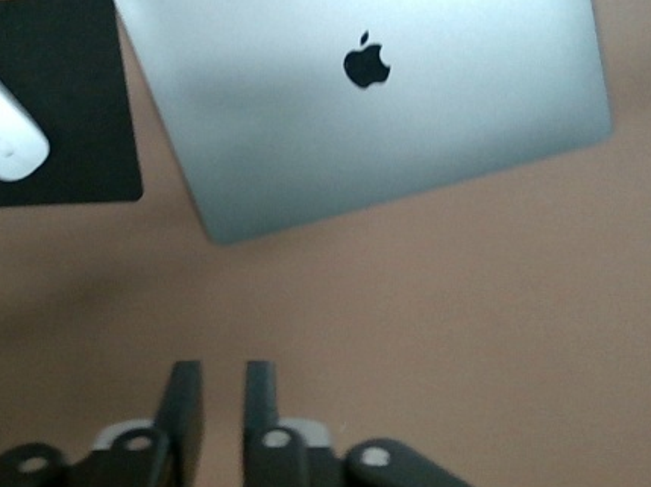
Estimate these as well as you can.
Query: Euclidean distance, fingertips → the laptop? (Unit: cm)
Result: Roughly 29.8 cm
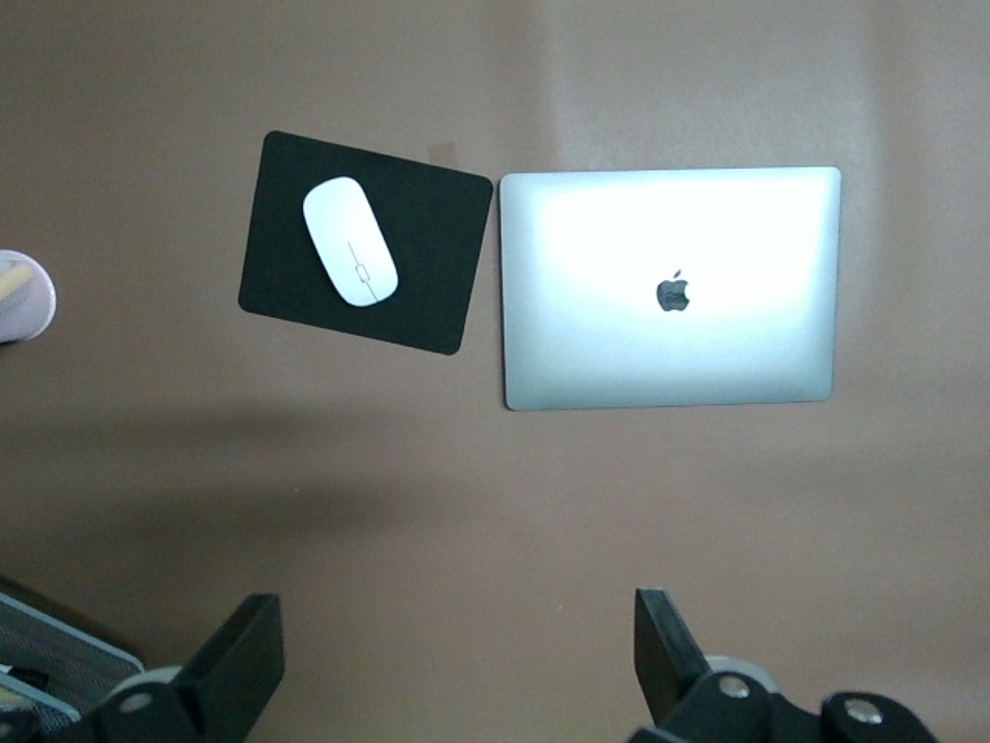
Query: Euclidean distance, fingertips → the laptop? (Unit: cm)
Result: Roughly 42.6 cm
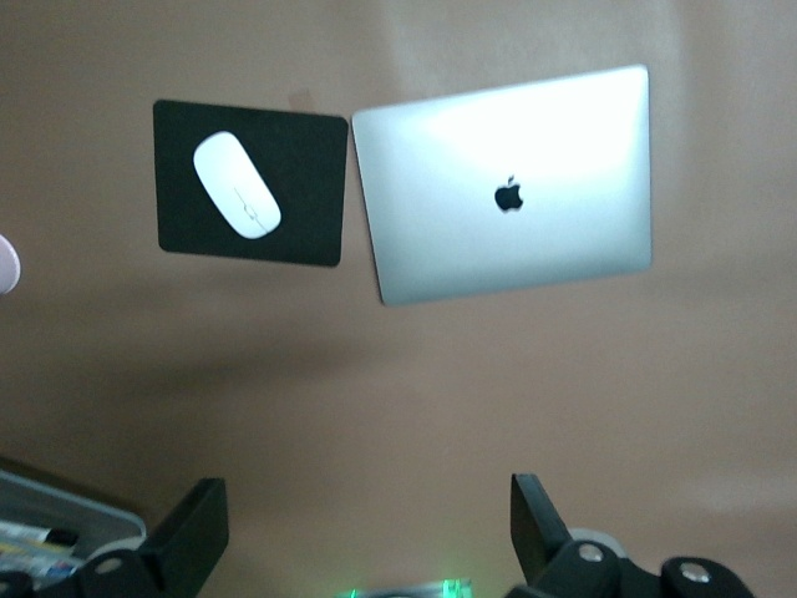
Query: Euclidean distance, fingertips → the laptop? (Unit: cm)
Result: Roughly 41.3 cm
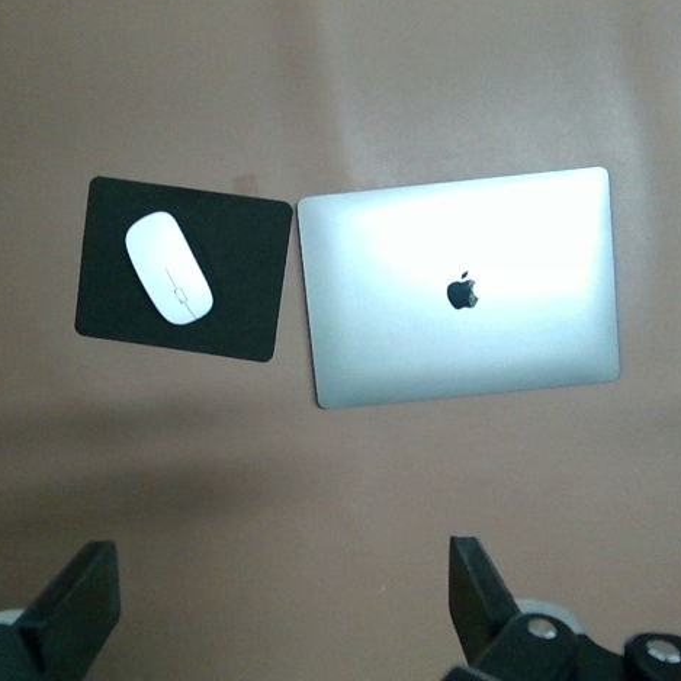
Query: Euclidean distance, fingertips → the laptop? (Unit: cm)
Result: Roughly 43.0 cm
